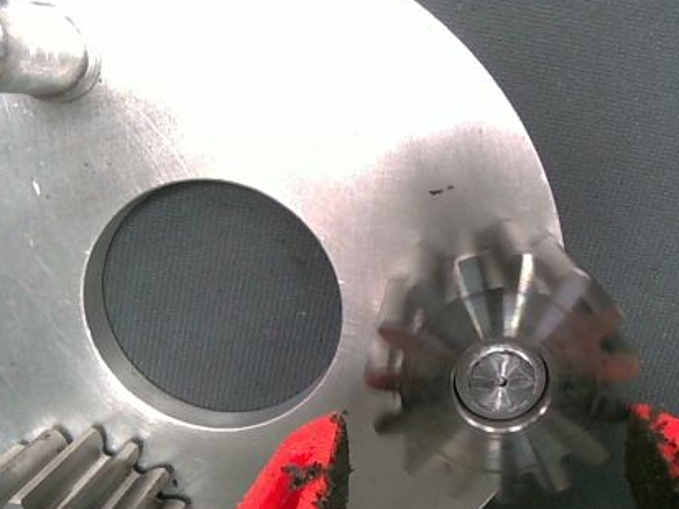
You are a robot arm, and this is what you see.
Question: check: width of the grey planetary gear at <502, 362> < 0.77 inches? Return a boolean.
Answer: False

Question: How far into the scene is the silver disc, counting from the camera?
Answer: About 4.3 inches

